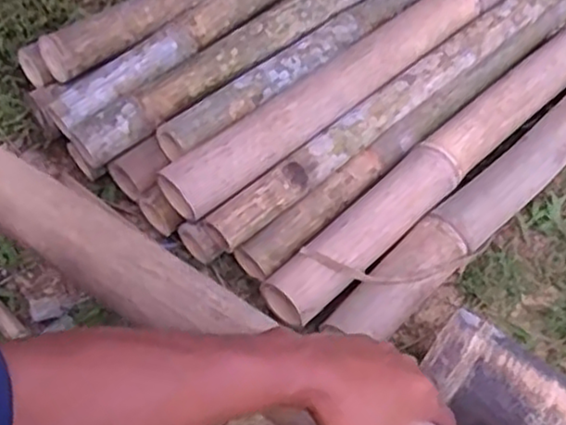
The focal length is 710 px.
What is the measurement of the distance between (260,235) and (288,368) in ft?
1.10

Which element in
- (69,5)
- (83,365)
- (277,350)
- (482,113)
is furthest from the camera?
(69,5)

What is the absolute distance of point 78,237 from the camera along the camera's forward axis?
2.002 feet

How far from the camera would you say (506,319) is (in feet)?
2.62

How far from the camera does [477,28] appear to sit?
2.931 feet

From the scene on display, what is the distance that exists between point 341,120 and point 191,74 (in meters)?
0.19

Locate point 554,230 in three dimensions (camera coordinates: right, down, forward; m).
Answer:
(0.335, 0.022, 0.869)

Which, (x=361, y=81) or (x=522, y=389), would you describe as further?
(x=361, y=81)

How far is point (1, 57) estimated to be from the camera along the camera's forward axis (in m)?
0.95

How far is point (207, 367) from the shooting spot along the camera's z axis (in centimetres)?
40.8

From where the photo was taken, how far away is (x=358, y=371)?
491 millimetres

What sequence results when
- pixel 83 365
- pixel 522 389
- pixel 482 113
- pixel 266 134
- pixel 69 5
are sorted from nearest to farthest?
pixel 83 365 → pixel 522 389 → pixel 266 134 → pixel 482 113 → pixel 69 5

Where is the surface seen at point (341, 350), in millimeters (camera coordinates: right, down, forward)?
(41, 96, 496)

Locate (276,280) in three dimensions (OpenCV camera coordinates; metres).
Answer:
(-0.007, 0.070, 0.736)

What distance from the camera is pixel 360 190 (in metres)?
0.83

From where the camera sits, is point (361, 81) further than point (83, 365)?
Yes

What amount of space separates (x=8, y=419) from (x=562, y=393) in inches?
19.44

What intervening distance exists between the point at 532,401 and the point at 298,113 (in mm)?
380

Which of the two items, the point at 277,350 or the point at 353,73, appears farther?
the point at 353,73

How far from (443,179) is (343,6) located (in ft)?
0.89

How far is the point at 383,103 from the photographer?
0.83 m

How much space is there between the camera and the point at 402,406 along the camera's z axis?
503 millimetres

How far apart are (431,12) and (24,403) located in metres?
0.73
